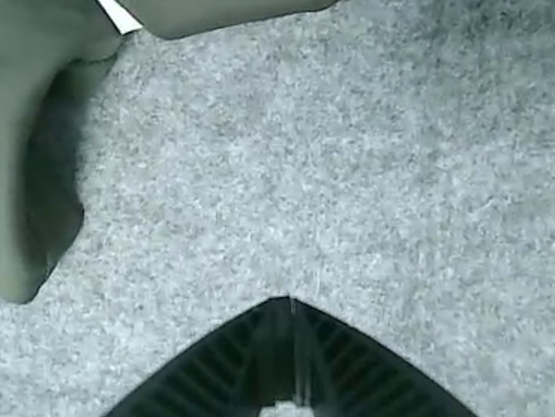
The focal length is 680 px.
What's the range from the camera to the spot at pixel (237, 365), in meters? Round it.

It's about 0.11 m away.

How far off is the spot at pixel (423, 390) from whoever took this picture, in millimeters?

102 mm.

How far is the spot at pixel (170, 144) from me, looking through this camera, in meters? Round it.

Roughly 0.22 m from the viewpoint.

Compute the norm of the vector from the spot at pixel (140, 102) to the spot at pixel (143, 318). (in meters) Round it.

Straight line: 0.07 m.

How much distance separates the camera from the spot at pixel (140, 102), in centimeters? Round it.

It's about 21 cm away.

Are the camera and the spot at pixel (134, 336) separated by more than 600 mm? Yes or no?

No

